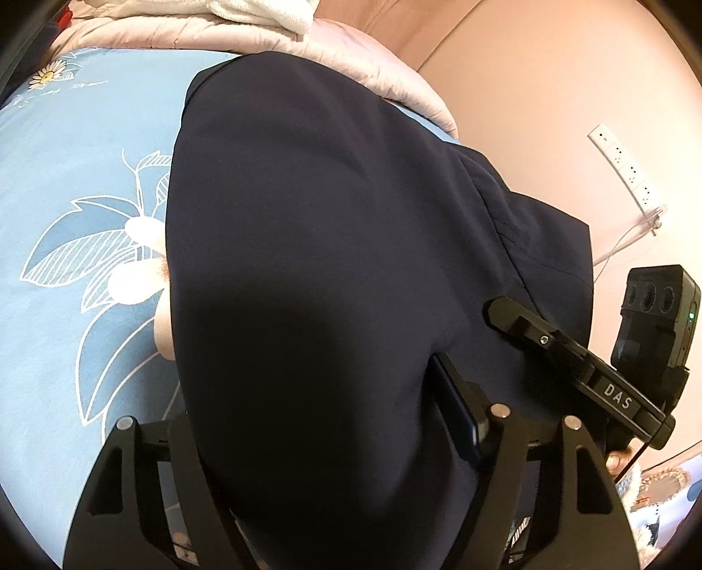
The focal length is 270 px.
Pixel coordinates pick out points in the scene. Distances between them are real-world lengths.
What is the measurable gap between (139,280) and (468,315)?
0.175 m

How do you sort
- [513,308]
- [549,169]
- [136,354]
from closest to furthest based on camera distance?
[136,354], [513,308], [549,169]

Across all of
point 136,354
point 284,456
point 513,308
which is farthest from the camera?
point 513,308

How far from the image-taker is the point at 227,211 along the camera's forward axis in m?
0.082

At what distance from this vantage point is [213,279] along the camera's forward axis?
0.250ft

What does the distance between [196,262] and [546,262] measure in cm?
19.7

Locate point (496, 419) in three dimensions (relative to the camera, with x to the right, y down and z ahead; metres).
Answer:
(0.045, 0.039, 0.069)

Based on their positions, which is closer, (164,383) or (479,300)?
(164,383)

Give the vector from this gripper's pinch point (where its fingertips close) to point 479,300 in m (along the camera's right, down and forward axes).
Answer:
(0.073, -0.030, 0.011)

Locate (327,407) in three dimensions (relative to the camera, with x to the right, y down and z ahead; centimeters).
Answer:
(-0.6, 3.4, 7.6)

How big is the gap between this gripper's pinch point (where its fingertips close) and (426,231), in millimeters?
79

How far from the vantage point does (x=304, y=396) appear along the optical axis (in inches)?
2.94

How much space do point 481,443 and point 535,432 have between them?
0.068ft

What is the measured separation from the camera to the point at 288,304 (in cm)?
7.9

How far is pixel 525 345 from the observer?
125 millimetres

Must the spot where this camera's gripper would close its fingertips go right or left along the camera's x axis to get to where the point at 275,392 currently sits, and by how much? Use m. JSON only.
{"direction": "left", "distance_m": 0.021}

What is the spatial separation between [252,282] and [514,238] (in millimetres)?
161

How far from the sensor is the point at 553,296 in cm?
14.7

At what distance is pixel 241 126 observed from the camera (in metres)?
0.092

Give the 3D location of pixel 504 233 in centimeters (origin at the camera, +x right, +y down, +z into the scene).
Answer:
(10.1, -3.8, 15.6)

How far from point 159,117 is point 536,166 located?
108.3 cm

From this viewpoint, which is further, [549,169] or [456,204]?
[549,169]

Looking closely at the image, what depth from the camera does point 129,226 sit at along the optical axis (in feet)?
0.385

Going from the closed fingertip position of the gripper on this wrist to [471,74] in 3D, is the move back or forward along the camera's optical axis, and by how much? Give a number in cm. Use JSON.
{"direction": "forward", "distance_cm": 70.6}

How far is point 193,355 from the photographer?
0.070 metres

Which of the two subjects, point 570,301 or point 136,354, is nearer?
point 136,354

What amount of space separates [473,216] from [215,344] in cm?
15.2
